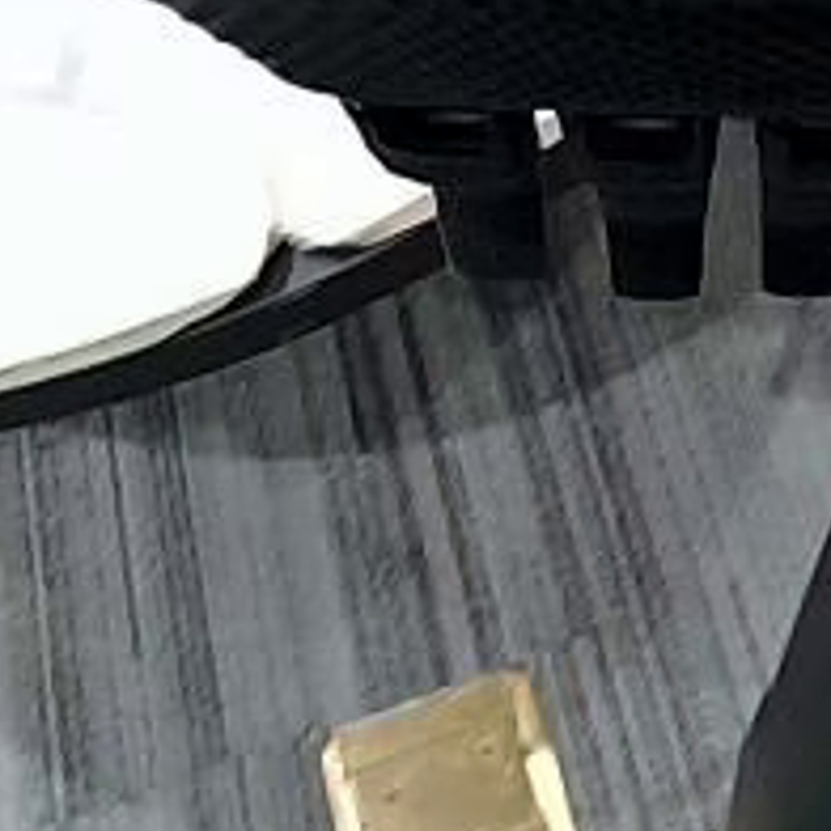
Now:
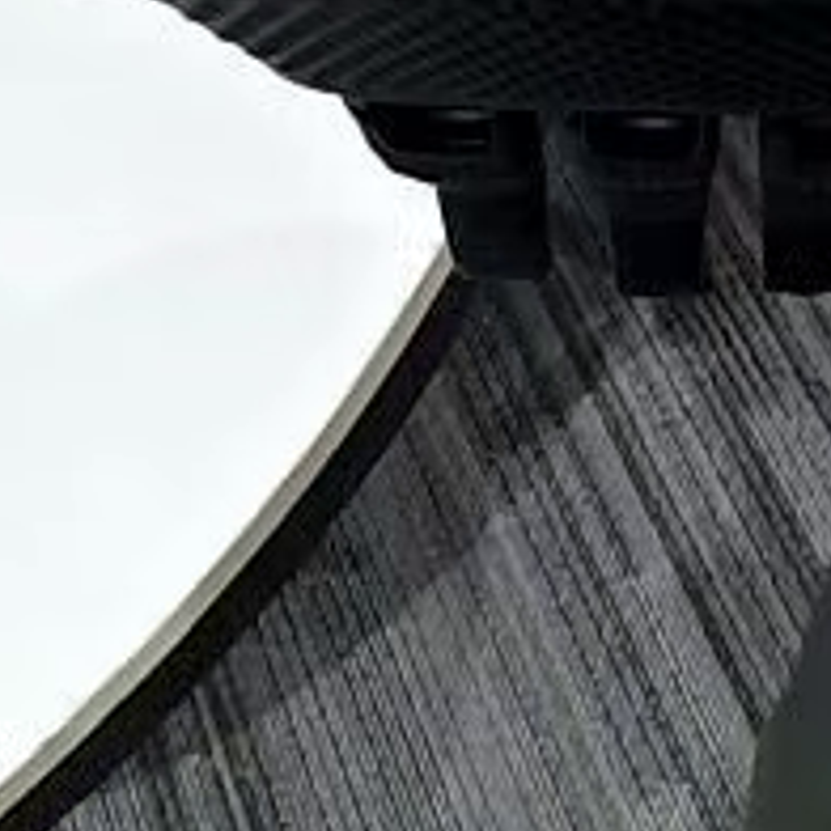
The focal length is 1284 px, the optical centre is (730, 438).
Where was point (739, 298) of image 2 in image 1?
out of view
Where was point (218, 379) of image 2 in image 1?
out of view
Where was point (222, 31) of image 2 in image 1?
on the gripper
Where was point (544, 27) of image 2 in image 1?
on the gripper
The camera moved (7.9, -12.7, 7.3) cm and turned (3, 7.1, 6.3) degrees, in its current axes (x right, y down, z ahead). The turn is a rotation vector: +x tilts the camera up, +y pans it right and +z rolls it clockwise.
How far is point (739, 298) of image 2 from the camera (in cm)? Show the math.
Match in image 1: out of view, so can't triangulate
Estimated depth ~ 70.6 cm
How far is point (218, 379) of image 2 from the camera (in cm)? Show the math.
Match in image 1: out of view, so can't triangulate
Estimated depth ~ 27.5 cm
